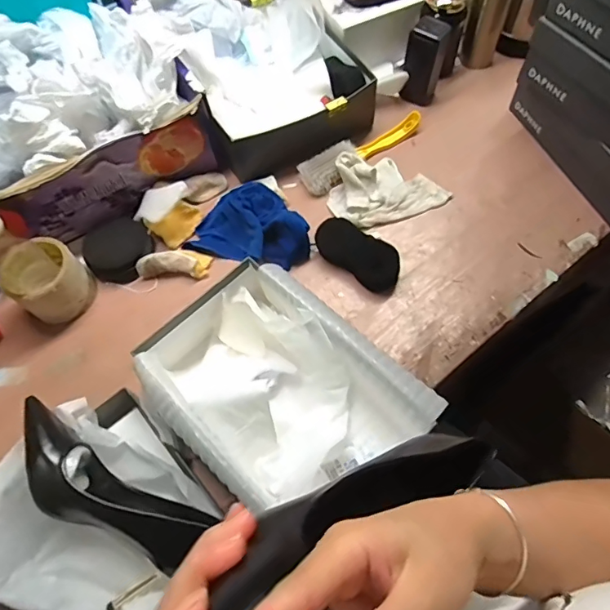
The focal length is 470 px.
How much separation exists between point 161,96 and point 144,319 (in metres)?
0.300

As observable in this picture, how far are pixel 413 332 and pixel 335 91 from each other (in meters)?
0.434

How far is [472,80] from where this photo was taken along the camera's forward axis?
0.817m

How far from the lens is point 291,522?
0.268 m

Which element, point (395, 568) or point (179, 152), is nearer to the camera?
point (395, 568)

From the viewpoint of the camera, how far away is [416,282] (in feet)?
2.178

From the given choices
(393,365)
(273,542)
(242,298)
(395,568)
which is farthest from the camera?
(242,298)

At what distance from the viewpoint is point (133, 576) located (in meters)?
0.528

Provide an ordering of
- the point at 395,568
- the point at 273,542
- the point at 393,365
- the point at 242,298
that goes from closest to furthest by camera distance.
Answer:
the point at 395,568 → the point at 273,542 → the point at 393,365 → the point at 242,298

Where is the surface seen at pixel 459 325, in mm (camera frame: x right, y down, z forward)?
(207, 26, 621)

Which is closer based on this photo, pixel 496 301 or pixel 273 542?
pixel 273 542

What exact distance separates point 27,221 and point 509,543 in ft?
2.203

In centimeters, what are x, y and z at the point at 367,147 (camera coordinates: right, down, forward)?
(10.7, -26.6, 77.4)

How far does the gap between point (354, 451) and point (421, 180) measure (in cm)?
42.5

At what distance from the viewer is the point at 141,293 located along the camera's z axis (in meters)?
0.683

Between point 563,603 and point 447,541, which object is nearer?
point 447,541

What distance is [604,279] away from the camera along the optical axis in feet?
3.018

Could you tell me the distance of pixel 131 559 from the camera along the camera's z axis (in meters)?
0.529

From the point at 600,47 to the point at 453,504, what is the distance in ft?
1.992

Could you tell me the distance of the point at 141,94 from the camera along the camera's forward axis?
0.609 meters

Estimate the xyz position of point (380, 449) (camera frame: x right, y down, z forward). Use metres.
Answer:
(0.090, 0.167, 0.557)

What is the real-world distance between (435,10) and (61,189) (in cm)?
63.9

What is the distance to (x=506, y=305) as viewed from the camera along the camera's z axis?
0.638 meters
